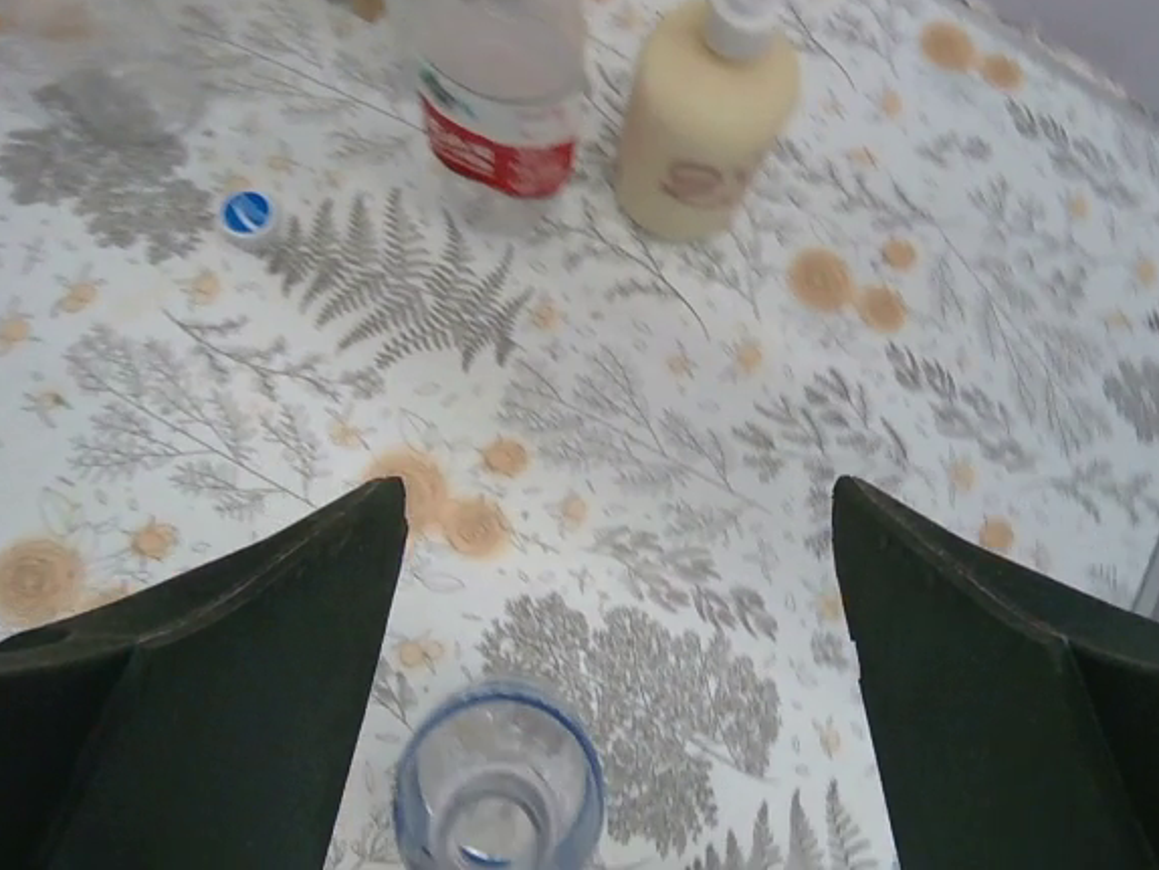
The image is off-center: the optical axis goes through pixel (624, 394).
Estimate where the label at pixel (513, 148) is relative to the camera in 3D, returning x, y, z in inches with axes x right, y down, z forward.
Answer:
(-2.0, -4.4, 14.3)
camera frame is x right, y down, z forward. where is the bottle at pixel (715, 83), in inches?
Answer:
(1.6, -5.3, 13.6)
